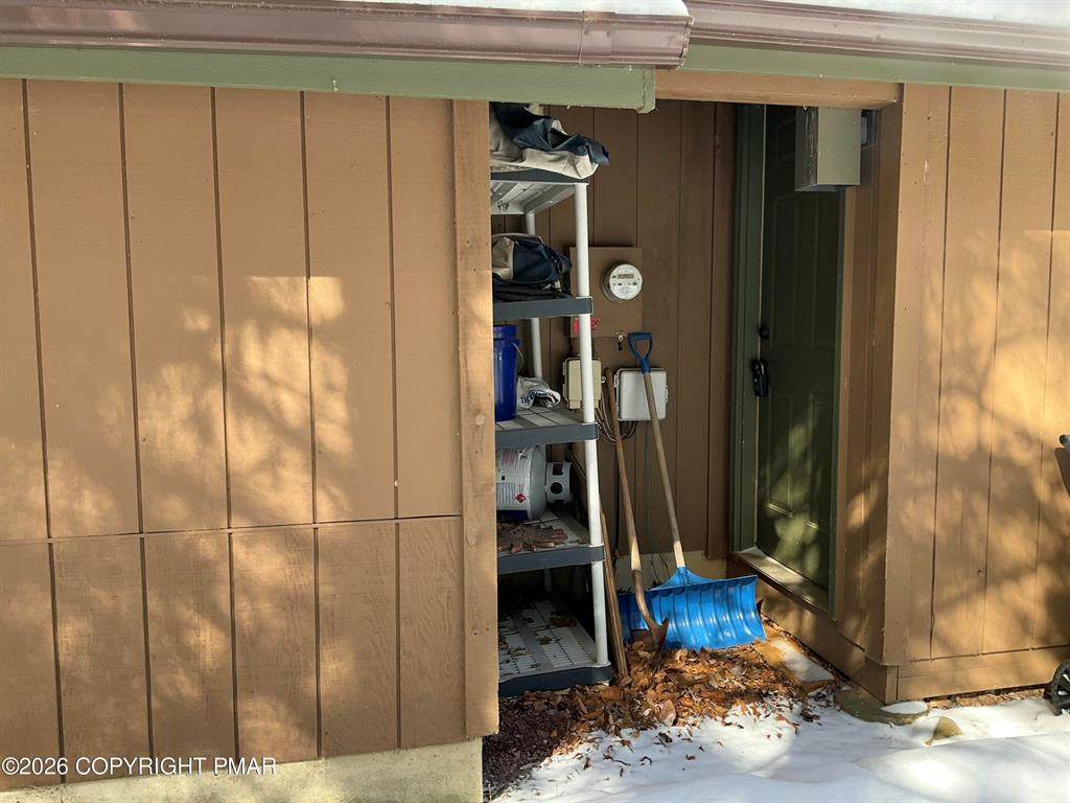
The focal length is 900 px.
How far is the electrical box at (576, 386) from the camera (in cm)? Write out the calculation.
Edges: (577, 357), (577, 410)
Physical size ≈ 23.8 cm
Apparent size = 410 - 357 = 53 px
Depth = focal length · physical size / apparent size = 900 · 23.8 / 53 = 404.2 cm
